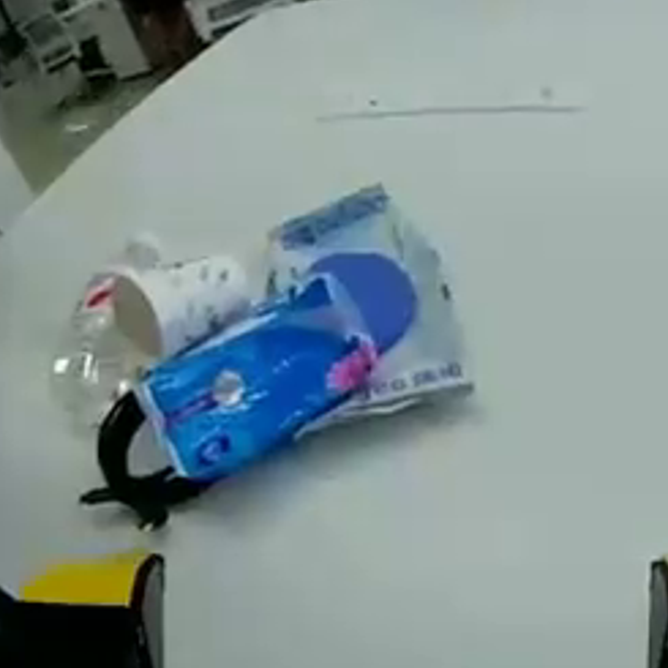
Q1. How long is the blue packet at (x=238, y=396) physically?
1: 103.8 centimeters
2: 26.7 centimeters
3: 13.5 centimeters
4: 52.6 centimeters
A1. 3

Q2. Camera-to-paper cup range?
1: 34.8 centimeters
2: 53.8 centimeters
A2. 1

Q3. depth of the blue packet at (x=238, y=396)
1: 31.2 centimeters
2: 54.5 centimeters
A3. 1

